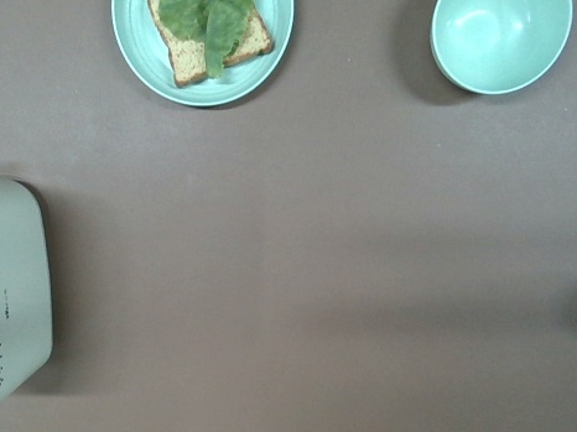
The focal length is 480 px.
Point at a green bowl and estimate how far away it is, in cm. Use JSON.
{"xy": [499, 31], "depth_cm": 51.7}
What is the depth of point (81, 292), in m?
0.623
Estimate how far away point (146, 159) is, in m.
0.580
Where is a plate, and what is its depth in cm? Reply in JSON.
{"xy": [141, 43], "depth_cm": 53.8}
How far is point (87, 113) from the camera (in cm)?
57.1
